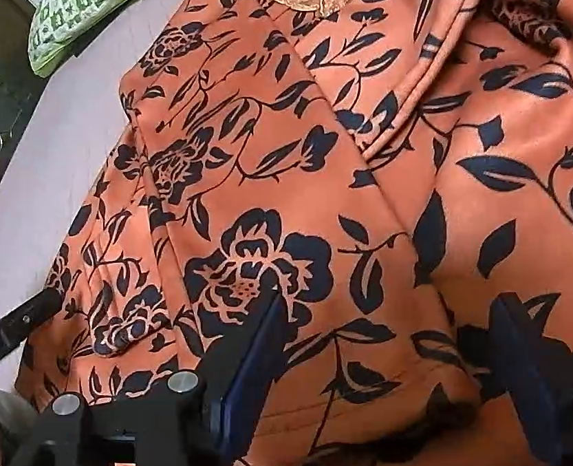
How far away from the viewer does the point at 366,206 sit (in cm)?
17.3

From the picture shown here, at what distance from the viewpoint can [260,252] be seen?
7.70 inches

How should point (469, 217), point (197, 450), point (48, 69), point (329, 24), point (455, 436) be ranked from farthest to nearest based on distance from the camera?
point (48, 69) → point (329, 24) → point (469, 217) → point (455, 436) → point (197, 450)

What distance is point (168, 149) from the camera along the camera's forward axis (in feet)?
0.94

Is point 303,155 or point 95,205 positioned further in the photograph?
point 95,205

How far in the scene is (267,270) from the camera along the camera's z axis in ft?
0.62

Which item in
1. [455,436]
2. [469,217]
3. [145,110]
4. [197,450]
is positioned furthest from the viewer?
[145,110]

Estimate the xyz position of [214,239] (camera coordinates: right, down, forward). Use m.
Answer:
(-0.037, 0.004, 0.216)

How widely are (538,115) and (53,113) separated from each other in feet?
2.50

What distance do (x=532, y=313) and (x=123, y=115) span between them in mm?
436

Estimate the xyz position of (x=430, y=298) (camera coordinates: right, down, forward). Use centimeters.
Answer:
(4.9, 2.3, 14.0)

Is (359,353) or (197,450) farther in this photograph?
(359,353)

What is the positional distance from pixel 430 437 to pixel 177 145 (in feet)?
0.78

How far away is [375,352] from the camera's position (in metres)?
0.14

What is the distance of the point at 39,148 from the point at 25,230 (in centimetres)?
18.9

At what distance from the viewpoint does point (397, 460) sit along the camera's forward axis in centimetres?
12.6

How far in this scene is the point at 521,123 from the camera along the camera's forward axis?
147 millimetres

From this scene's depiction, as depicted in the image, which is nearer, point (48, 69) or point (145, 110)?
point (145, 110)

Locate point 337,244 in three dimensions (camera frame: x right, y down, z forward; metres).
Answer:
(0.021, 0.005, 0.174)

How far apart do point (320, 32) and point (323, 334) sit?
20.3 cm

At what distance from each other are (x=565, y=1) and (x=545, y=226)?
0.11m

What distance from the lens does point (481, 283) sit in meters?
0.14

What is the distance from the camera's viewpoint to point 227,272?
0.656 ft
